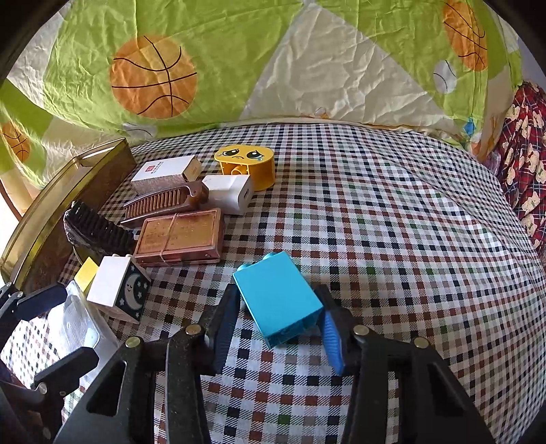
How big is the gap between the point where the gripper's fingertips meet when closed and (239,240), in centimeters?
5.5

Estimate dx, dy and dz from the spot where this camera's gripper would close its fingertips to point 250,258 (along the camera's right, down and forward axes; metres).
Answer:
(-0.019, -0.019, 0.023)

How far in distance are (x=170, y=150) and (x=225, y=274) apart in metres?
0.253

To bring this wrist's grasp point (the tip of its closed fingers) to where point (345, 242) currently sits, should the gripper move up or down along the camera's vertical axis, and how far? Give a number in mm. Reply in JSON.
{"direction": "up", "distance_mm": 31}

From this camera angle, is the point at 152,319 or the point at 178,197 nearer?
the point at 152,319

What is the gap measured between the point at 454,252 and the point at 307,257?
144 millimetres

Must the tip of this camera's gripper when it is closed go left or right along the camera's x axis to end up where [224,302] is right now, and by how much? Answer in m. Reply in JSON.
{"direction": "left", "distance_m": 0.026}

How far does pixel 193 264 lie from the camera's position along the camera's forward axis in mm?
151

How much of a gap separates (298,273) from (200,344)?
0.058 m

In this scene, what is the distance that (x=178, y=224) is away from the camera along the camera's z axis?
0.154m

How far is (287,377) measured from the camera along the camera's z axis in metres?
0.097

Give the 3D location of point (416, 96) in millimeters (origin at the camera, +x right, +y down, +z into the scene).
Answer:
(238, -234, 235)

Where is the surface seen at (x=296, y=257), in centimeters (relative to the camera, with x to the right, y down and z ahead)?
(1.5, 1.6, 15.1)

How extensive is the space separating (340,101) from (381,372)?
33.8 cm

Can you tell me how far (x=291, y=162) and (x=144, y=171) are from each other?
0.581 ft

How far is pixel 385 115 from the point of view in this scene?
274mm

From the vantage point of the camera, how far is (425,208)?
17.9cm

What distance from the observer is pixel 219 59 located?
208 mm

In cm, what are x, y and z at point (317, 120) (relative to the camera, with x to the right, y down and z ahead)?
(6.8, -18.7, 30.1)

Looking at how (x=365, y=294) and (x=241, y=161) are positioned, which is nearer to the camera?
(x=365, y=294)

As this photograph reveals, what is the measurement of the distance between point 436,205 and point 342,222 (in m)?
0.125

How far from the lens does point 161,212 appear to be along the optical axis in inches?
6.37

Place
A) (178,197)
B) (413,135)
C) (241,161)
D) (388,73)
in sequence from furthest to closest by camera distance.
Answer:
1. (413,135)
2. (388,73)
3. (241,161)
4. (178,197)

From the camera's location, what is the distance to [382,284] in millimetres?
131

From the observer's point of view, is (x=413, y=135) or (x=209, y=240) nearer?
(x=209, y=240)

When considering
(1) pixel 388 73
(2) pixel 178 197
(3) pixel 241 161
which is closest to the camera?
(2) pixel 178 197

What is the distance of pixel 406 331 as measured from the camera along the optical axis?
0.353 feet
